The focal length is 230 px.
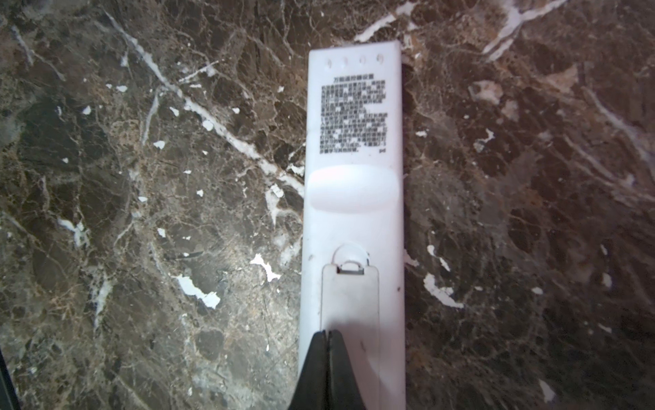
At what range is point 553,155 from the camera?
115 mm

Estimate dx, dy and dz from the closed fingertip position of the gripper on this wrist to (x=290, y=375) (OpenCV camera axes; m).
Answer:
(-0.017, 0.030, 0.028)

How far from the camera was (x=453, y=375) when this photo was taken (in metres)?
0.11

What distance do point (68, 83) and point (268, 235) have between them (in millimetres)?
195

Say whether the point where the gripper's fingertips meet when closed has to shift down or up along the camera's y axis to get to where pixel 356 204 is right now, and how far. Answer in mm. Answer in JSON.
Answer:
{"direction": "up", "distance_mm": 54}

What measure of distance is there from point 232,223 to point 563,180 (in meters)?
0.18

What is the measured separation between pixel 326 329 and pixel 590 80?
0.17 meters

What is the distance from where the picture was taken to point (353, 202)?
4.26 inches

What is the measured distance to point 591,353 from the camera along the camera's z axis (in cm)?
10.3

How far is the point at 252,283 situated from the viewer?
13.1 cm

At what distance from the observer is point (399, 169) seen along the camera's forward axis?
10.8 cm

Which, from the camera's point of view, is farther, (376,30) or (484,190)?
(376,30)

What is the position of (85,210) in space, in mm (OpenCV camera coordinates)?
(-164, -2, 156)

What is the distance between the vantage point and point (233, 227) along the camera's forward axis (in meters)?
0.14

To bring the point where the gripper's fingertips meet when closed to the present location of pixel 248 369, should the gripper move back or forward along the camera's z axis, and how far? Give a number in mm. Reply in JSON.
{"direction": "forward", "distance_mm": 32}

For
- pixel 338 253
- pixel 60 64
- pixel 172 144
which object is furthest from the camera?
pixel 60 64

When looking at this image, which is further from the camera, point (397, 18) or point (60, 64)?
point (60, 64)

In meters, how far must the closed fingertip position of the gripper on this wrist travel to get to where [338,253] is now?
0.04

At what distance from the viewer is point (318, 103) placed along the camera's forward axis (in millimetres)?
118

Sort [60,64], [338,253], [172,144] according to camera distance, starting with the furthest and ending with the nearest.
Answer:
1. [60,64]
2. [172,144]
3. [338,253]

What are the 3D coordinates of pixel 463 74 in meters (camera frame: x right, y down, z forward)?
(0.077, -0.071, 0.127)

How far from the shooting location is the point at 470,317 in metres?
0.11

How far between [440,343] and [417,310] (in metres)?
0.02

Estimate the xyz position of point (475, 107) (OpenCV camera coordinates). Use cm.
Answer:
(8.1, -5.3, 12.4)

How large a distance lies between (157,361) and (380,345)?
131 mm

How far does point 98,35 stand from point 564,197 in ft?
1.04
